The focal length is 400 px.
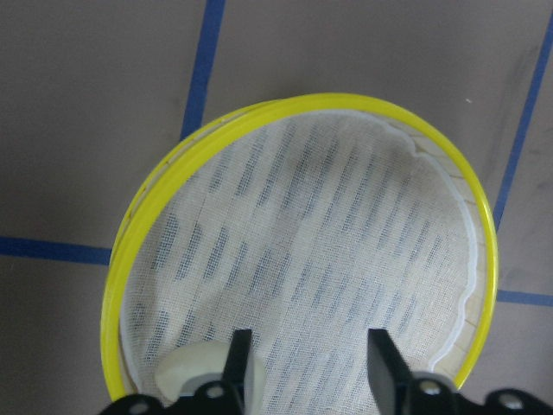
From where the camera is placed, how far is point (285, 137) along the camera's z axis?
8.57 inches

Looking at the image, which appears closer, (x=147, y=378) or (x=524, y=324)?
(x=147, y=378)

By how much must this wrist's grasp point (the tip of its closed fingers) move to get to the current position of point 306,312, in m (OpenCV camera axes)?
(0.004, 0.006, 0.083)

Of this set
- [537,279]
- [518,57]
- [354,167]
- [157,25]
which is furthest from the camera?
[537,279]

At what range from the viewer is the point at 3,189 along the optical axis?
0.661 ft

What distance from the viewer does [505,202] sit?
12.33 inches

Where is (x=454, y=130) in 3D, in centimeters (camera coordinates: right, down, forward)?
(12.3, -5.4, 28.3)

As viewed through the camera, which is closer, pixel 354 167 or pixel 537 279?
pixel 354 167

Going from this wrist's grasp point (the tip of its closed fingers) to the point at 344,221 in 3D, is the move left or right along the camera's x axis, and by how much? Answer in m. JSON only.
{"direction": "right", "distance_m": 0.027}

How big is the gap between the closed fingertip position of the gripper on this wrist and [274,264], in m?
0.078

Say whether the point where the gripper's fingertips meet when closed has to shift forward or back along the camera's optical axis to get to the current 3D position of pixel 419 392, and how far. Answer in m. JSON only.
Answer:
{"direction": "back", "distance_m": 0.051}

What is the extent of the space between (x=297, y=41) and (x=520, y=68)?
0.176 meters

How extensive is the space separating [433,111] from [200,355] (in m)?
0.217

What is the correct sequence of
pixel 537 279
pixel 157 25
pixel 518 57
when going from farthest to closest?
pixel 537 279
pixel 518 57
pixel 157 25

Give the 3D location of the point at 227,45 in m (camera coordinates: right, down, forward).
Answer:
(-0.029, -0.090, 0.223)

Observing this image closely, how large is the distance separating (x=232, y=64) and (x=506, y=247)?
25.8 centimetres

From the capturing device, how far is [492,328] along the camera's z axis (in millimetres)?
336

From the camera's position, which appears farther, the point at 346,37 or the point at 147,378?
the point at 346,37

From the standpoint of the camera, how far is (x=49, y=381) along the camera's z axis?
22.8 centimetres

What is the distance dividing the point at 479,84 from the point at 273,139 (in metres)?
0.167

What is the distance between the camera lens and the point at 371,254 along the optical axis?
25.1 centimetres

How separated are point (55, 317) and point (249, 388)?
0.469 feet

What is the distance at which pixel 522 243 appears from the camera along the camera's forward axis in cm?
32.8

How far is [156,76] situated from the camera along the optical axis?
21.4 cm

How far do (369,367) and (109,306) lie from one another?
4.32 inches

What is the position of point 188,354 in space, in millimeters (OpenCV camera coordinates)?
(-51, 82, 222)

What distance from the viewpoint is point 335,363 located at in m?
0.254
